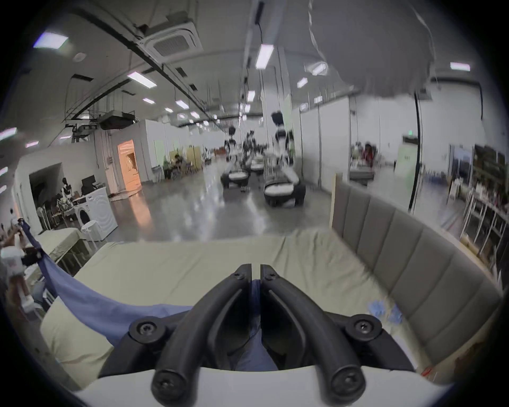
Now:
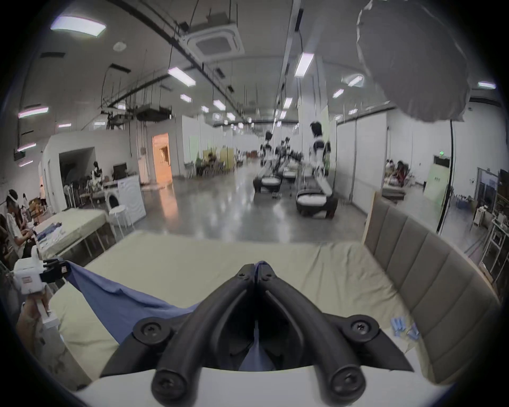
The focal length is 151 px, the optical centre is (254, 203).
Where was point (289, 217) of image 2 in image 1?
[260, 209]
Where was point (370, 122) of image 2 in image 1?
[332, 107]
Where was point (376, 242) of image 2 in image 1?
[343, 225]
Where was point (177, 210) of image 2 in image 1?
[150, 217]
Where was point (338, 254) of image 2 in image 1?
[304, 241]
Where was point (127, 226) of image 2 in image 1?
[101, 240]
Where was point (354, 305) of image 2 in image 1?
[323, 293]
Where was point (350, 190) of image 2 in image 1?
[318, 176]
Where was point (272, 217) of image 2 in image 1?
[243, 211]
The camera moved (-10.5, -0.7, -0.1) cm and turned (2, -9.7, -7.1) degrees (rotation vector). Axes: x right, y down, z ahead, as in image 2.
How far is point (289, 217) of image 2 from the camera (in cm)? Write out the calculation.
Match in image 1: (260, 209)
Lens distortion: small
Corrected for the turn = (260, 209) rotated by (-2, 9.7, 7.1) degrees = (285, 217)
Shift in x = 285 − 289 = -4 px, too small to triangulate
Estimated depth ≈ 255.0 cm
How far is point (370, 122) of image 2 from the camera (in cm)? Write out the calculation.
Match in image 1: (332, 107)
Lens distortion: too large to triangulate
Estimated depth ≈ 191.6 cm
